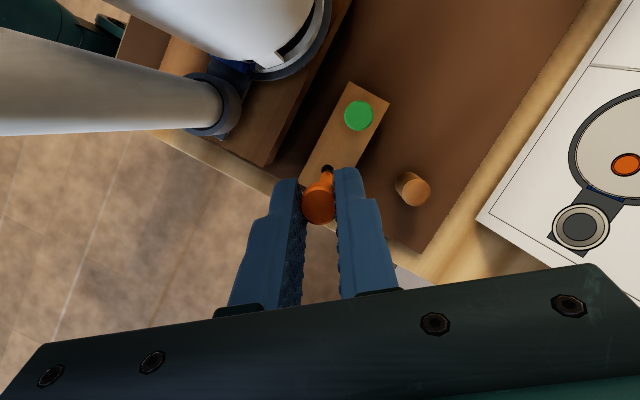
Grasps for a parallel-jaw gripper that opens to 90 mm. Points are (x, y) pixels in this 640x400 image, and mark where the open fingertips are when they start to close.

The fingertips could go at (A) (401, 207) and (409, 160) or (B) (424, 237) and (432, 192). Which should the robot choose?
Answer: A

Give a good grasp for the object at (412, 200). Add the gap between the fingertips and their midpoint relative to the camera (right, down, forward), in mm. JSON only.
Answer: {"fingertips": [[388, 204], [429, 165]], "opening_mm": 41, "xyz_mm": [66, -11, 257]}

